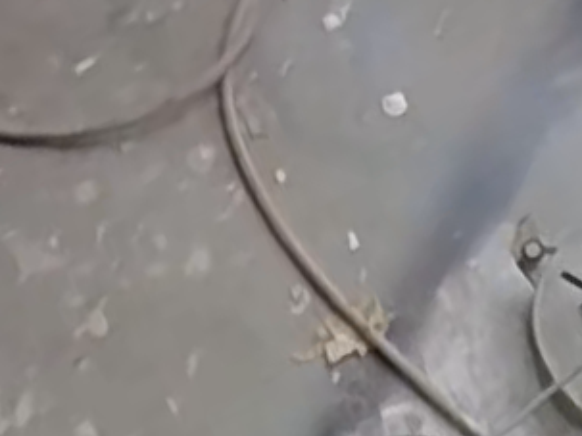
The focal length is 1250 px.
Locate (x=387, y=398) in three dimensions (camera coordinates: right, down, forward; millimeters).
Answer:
(98, 185, 1283)

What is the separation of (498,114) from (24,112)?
543 mm

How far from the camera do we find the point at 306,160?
1384 mm

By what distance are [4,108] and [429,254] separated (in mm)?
519

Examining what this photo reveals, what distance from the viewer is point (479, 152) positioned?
4.523 ft

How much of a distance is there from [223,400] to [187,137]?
30.5 cm

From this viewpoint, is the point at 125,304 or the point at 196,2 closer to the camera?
the point at 125,304

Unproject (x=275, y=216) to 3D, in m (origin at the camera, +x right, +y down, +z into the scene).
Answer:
(-0.017, -0.002, 1.365)

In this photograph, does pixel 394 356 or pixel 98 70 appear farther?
pixel 98 70

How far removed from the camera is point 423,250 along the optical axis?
1.354m

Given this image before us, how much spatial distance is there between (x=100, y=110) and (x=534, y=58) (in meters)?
0.501

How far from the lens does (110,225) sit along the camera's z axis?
1.382 metres

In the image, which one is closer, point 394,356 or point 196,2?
point 394,356

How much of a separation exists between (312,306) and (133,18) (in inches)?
16.59

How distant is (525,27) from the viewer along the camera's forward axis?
1.435 meters

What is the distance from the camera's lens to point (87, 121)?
56.46 inches

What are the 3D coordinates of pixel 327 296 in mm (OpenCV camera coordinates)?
(39, 84, 1337)

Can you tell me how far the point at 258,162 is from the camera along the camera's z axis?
1395 millimetres

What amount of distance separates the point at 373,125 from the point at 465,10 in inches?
7.36

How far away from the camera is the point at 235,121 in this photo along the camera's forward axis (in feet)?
4.655

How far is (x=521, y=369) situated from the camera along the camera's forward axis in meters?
1.267
